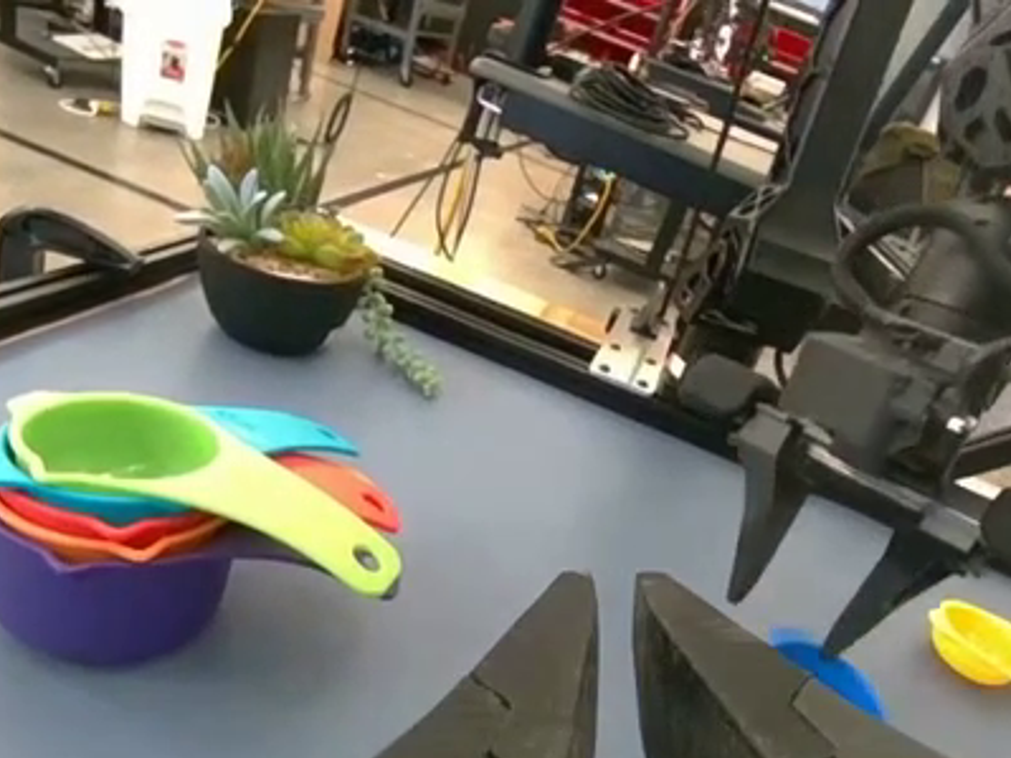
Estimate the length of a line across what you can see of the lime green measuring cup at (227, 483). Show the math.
Real span ≈ 12.5 cm
Opposite edges: (7, 407), (383, 538)
Span in pixels = √((383 - 7)² + (538 - 407)²) = 398 px
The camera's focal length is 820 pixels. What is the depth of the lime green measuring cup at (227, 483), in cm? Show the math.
Depth = focal length × real span / span in pixels = 820 × 12.5 / 398 = 25.8 cm
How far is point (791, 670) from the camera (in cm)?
7.7
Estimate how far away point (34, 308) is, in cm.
44.8
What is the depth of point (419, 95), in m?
5.300
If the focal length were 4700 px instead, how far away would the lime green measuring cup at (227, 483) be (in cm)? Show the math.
Depth = focal length × real span / span in pixels = 4700 × 12.5 / 398 = 147.6 cm
